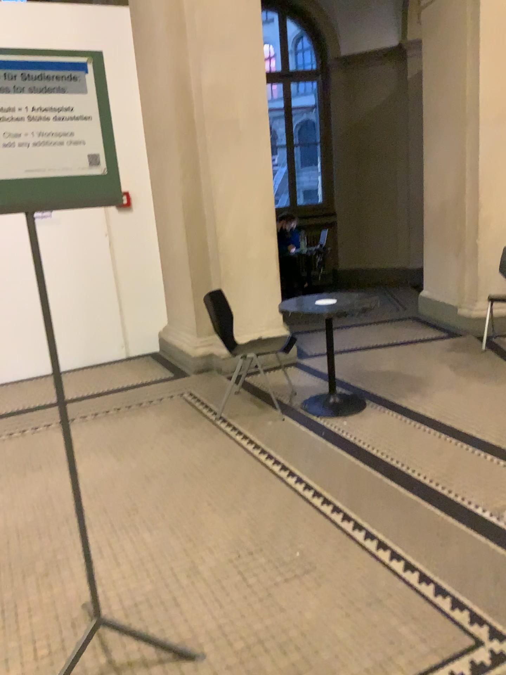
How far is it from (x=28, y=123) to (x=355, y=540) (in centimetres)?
190

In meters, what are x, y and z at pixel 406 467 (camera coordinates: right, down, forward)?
(0.78, 0.69, 2.83)

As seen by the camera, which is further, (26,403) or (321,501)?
(26,403)

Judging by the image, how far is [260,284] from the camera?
4.75m

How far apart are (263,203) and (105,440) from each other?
91.7 inches

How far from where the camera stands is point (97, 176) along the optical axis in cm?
154

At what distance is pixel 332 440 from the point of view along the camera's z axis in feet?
10.5

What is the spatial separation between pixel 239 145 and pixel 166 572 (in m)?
3.33

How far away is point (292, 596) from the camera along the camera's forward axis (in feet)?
6.53

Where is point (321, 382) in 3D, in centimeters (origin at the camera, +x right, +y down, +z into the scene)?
(52, 39, 417)

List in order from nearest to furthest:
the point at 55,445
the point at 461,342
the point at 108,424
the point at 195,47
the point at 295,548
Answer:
the point at 295,548 → the point at 55,445 → the point at 108,424 → the point at 195,47 → the point at 461,342

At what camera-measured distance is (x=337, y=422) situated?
3443 mm

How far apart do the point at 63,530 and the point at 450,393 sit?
2550mm

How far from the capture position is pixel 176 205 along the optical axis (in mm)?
4605

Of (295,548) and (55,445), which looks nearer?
(295,548)

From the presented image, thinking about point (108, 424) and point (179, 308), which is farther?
point (179, 308)

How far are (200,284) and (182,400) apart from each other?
1166 mm

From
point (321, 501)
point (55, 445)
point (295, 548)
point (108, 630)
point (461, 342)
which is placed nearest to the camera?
point (108, 630)

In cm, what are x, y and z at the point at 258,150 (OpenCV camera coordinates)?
(5, -145, 453)

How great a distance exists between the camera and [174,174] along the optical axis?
178 inches

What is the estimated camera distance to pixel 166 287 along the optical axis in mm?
4973

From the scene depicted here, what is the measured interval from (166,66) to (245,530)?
346cm

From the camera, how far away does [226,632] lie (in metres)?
1.85
